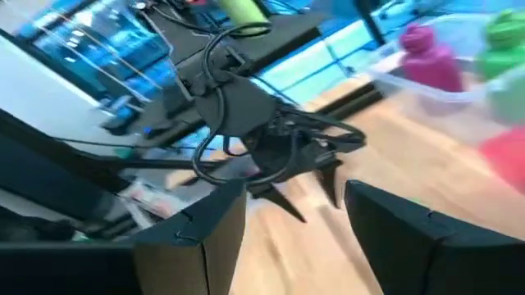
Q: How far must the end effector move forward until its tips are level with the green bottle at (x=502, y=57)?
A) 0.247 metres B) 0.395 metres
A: A)
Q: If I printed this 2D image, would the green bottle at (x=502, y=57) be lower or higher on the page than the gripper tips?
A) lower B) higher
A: B)
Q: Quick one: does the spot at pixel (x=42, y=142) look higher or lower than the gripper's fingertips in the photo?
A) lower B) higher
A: B)
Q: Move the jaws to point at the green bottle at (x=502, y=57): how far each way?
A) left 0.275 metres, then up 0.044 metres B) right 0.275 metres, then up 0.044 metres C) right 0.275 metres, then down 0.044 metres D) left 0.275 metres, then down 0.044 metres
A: B)
